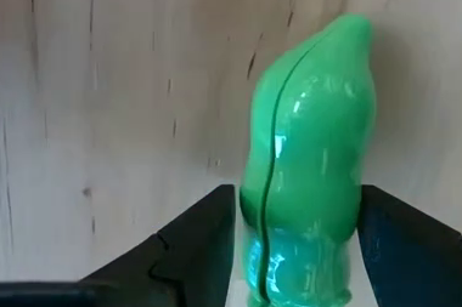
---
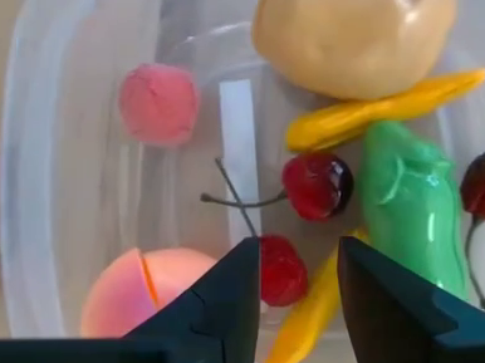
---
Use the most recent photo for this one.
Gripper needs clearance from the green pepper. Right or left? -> Left.
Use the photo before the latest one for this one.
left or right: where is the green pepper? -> Right.
